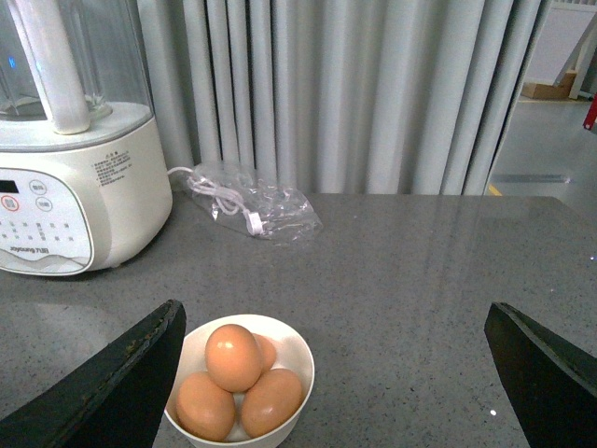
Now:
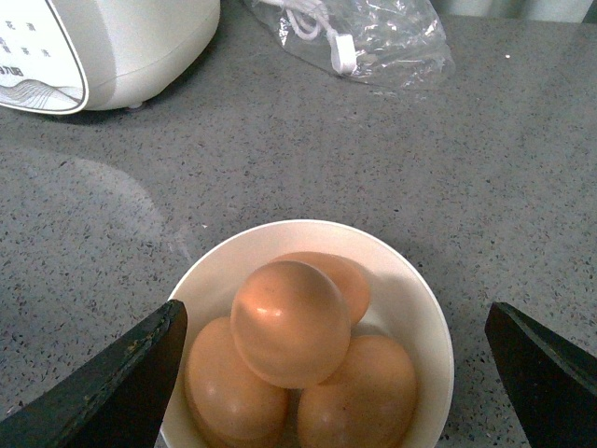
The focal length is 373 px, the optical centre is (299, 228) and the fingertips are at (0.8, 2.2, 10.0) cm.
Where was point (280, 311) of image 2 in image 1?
[229, 344]
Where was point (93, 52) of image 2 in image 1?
[101, 235]
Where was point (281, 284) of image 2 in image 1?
[228, 332]
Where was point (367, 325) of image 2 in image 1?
[275, 368]
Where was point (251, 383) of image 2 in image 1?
[215, 394]
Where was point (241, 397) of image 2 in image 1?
[210, 405]
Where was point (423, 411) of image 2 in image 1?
[302, 401]
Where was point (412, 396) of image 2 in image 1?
[299, 394]
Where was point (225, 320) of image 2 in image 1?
[198, 372]
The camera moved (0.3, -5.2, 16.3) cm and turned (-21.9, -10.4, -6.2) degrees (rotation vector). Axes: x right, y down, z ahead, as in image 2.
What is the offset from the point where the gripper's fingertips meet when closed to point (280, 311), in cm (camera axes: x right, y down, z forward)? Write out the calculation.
Match in image 1: (229, 344)
Lens distortion: small
With the camera's turn undone = (229, 344) rotated by (21.9, 10.4, 6.2) degrees = (296, 193)
Shift in y = 193 - 311 = -118 px
Pixels from centre = 193 - 228 = -35 px
Depth = (focal length · move down - pixels from centre · move ahead) / shift = (373 · (-5.2) - (-35) · 16.3) / (-118) = (-1939.6 - (-570.5)) / (-118) = -1369.1 / (-118) = 11.6 cm
Right of the camera = (x - centre x) · depth / focal length = (280 - 299) · 11.6 / 373 = -0.6 cm
Down from the camera = (y - centre y) · depth / focal length = (311 - 228) · 11.6 / 373 = 2.6 cm
From the fingertips = (right, down, depth) - fingertips = (-0.6, 2.6, 11.6) - (0.8, 2.2, 10.0) = (-1.4, 0.4, 1.6) cm
Is that point where the fingertips would close? maybe
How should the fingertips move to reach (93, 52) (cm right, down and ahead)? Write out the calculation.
Match in image 1: (101, 235)
Lens distortion: small
With the camera's turn undone = (101, 235) rotated by (21.9, 10.4, 6.2) degrees = (178, 73)
Shift in x = 178 - 93 = 85 px
Pixels from centre = 178 - 299 = -121 px
Depth = (focal length · move right - pixels from centre · move ahead) / shift = (373 · 0.3 - (-121) · 16.3) / 85 = (111.9 - (-1972.3)) / 85 = 2084.2 / 85 = 24.5 cm
Right of the camera ≈ -13.7 cm
Down from the camera ≈ -11.7 cm
From the fingertips = (right, down, depth) - fingertips = (-13.7, -11.7, 24.5) - (0.8, 2.2, 10.0) = (-14.5, -13.9, 14.5) cm
Is that point where the fingertips would close? no
